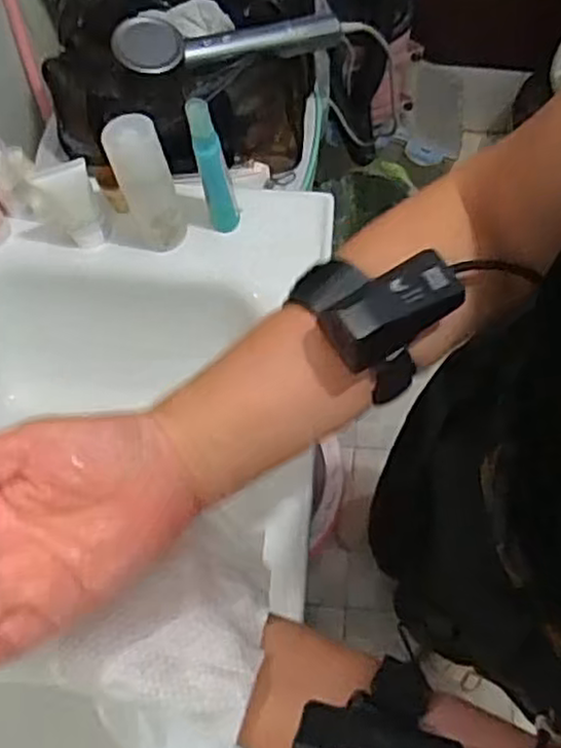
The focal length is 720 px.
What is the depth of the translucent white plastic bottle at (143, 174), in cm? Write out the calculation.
Edge pixels: (120, 115), (170, 249)
True span ≈ 13.4 cm
Apparent span = √((170 - 120)² + (249 - 115)²) = 143 px
Depth = focal length · true span / apparent span = 720 · 13.4 / 143 = 67.5 cm
